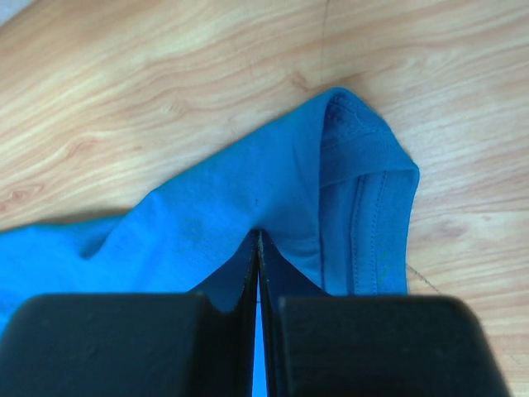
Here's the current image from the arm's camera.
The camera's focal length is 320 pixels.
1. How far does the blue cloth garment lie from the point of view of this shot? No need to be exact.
about 5 in
